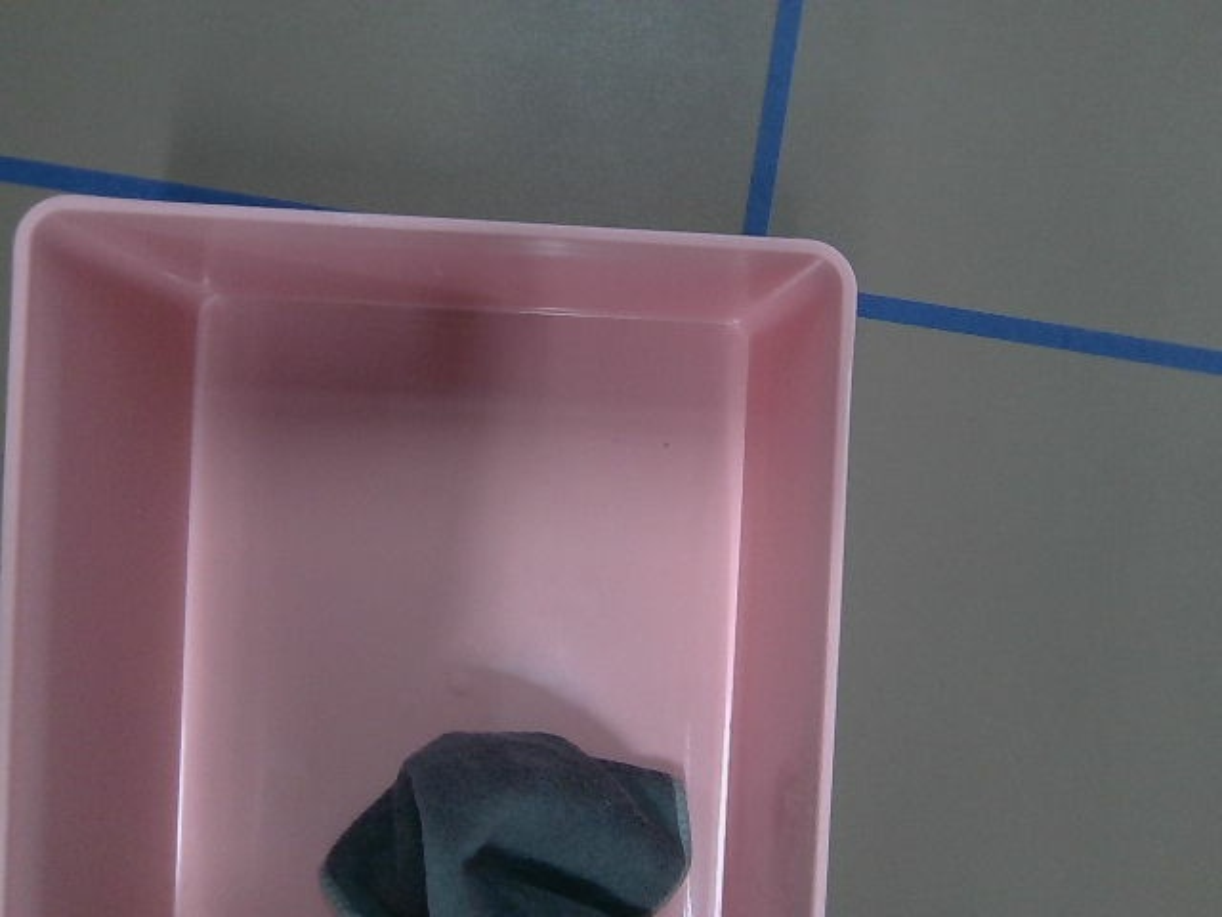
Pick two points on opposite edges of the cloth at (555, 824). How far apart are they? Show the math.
True size ≈ 13.4 cm
Edges: (352, 824), (688, 824)
Size in pixels = 688 − 352 = 336 px
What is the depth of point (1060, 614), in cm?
37.5
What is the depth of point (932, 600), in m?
0.372
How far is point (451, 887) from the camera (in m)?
0.304
